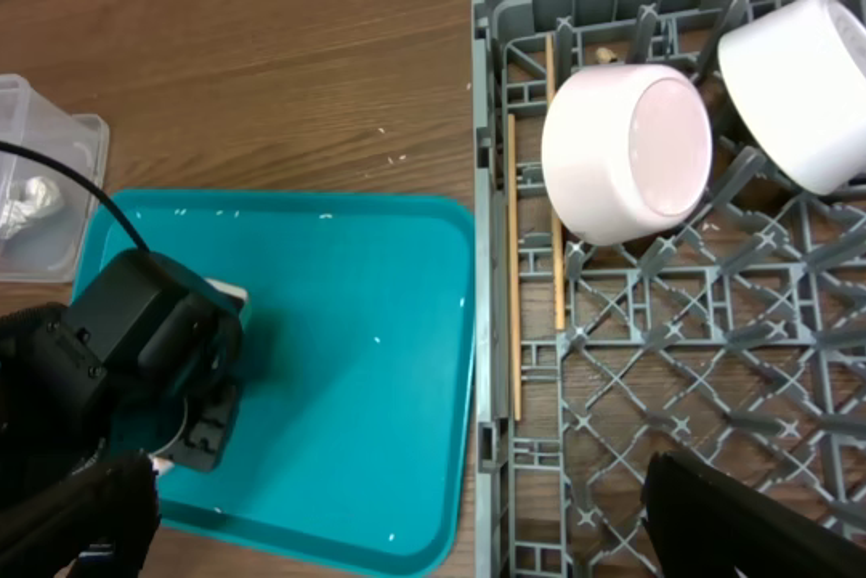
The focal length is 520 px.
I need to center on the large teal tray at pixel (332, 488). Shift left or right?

left

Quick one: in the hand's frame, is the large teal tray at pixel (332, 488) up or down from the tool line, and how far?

10.1 inches down

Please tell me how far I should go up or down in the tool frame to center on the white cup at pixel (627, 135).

1.1 inches up

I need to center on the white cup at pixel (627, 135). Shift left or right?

right

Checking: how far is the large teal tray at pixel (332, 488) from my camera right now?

16.7 inches

